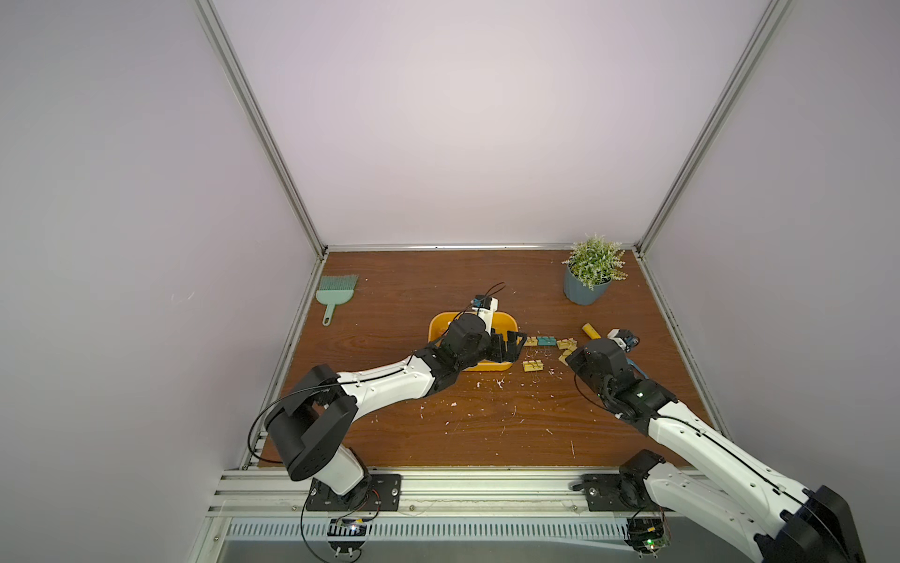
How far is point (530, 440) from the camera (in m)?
0.822
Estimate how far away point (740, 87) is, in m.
0.821
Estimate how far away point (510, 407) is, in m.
0.868
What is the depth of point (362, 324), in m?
1.038
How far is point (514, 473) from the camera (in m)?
0.789
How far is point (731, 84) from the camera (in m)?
0.828
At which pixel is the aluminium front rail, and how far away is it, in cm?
(489, 491), 76.2 cm
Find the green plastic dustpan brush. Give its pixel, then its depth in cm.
(333, 291), 112.2 cm
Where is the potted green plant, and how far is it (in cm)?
(595, 261), 96.1 cm
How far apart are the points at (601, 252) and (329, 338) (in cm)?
83.6
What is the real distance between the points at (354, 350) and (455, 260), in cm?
45.8
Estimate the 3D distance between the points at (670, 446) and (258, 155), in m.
1.161
